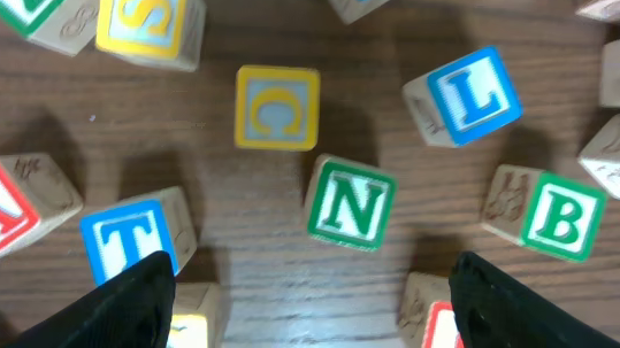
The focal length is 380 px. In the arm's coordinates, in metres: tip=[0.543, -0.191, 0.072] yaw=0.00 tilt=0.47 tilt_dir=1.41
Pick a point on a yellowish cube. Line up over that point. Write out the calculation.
Yellowish cube: pixel (152, 4)
Going straight down, the gripper lands at: (294, 218)
Error right in the picture ≈ -0.053 m
Error up in the picture ≈ 0.083 m
Picture right, in the arm's axes = (cos(yaw), sin(yaw)) = (cos(0.00), sin(0.00)) = (1.000, 0.000)
Picture up, in the arm's axes = (-sin(yaw), cos(yaw)) = (0.000, 1.000)
Move = error right × picture right + error up × picture up = -0.053 × (1.000, 0.000) + 0.083 × (0.000, 1.000) = (-0.053, 0.083) m
New position = tip + move = (0.543, -0.191) + (-0.053, 0.083) = (0.490, -0.108) m
Distance to move = √((-0.053)² + 0.083²) = 0.098 m
Lined up before moving (within 0.02 m)? 0.098 ≥ 0.02, so no
